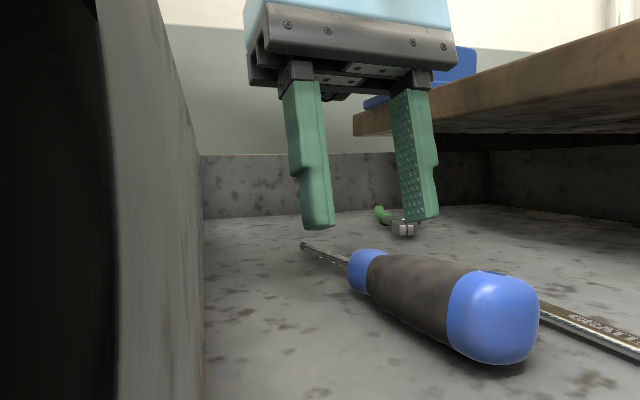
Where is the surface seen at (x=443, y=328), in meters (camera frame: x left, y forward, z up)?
(-0.043, 0.133, -0.045)

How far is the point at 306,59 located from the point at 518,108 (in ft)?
0.744

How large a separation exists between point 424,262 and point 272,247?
0.635ft

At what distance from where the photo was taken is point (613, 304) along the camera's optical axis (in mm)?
187

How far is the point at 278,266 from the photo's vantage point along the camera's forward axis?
10.59 inches

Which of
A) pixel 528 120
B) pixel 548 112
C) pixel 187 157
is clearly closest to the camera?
pixel 187 157

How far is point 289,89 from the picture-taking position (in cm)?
19.6

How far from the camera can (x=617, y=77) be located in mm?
238

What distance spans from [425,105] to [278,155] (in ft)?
1.050

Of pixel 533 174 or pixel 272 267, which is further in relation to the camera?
pixel 533 174

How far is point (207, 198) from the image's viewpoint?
496 mm

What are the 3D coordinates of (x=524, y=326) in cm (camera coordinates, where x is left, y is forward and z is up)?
(-6.6, 12.4, -4.1)

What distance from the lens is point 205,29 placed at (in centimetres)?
64.6

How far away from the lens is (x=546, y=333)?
15.8cm

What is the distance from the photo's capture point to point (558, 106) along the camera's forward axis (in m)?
0.326

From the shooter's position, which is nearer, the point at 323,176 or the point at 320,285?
the point at 323,176

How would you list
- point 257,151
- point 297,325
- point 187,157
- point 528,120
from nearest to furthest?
point 187,157
point 297,325
point 528,120
point 257,151

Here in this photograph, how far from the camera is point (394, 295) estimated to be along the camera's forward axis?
161 millimetres

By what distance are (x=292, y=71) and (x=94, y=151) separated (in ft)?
0.561

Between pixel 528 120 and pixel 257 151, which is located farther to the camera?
pixel 257 151

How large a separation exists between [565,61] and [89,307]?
32.7cm

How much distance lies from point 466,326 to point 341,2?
160 mm

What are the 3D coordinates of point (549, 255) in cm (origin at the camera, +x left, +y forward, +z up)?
(-16.9, 28.3, -4.1)
